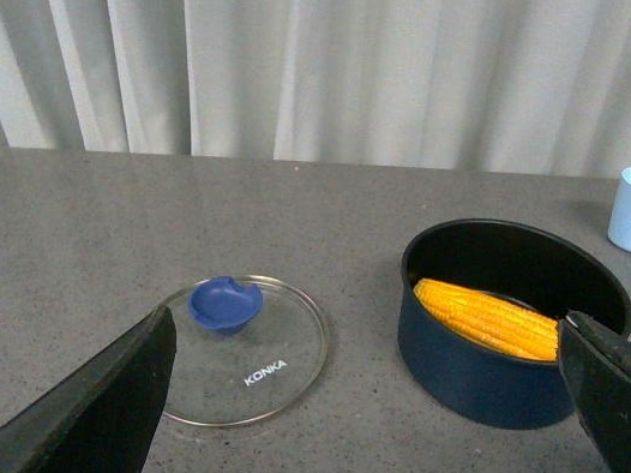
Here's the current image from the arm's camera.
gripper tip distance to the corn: 29.6 centimetres
